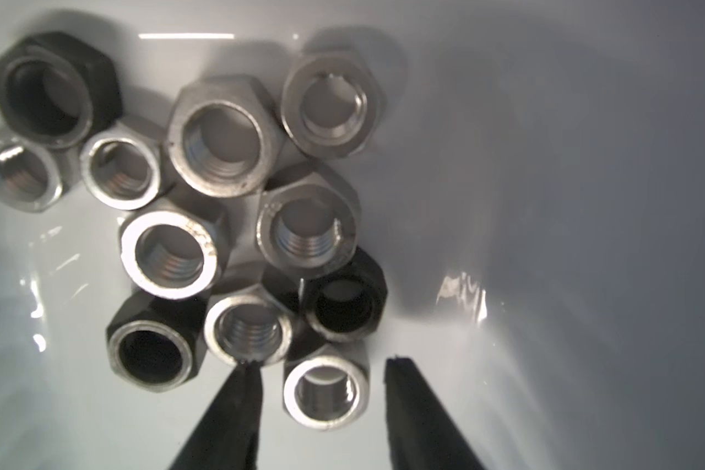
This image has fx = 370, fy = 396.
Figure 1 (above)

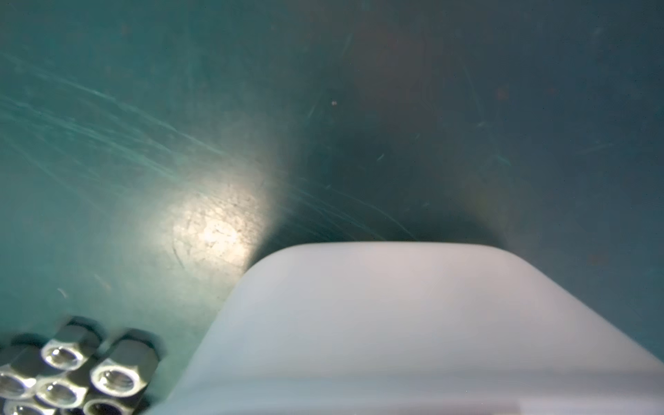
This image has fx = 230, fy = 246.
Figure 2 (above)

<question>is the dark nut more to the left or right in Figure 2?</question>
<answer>Left</answer>
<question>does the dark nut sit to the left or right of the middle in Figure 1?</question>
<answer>Left</answer>
